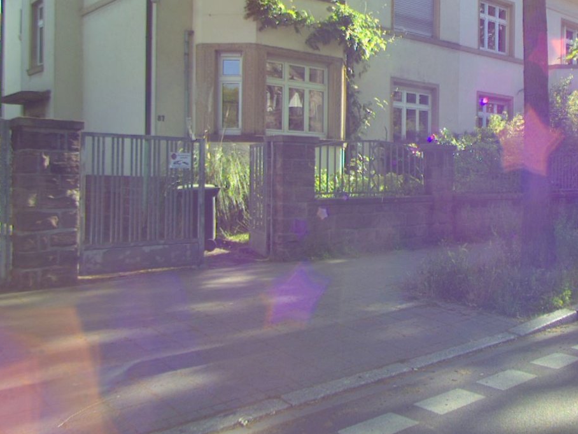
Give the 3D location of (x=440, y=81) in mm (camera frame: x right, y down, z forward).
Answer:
(4584, -3932, 18584)

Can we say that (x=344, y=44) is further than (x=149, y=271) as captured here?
Yes

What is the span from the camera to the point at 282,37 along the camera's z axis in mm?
13673

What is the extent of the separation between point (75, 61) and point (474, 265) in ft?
40.9

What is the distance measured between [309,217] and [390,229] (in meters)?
1.75

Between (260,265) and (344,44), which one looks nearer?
(260,265)

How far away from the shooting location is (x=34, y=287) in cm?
737

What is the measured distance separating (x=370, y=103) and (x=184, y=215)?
31.4 feet

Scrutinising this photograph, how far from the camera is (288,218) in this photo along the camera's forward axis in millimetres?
9362

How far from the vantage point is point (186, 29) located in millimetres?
13625

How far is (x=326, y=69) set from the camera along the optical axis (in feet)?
48.2

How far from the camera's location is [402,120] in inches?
707

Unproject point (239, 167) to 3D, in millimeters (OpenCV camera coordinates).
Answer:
(-992, -995, 13283)

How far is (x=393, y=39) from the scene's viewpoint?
17.4 m

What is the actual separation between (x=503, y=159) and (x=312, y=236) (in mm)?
5282

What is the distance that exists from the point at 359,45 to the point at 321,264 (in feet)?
25.3

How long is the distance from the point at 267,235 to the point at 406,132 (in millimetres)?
9694

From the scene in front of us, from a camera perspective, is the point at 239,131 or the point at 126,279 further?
the point at 239,131

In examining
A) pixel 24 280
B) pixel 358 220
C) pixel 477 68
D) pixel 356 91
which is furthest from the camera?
pixel 477 68

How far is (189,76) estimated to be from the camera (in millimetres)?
13798

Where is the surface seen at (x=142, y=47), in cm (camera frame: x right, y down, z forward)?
(-309, -351, 1381)

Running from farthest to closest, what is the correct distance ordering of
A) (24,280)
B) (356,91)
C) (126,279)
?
(356,91)
(126,279)
(24,280)

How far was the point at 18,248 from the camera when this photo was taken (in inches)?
292
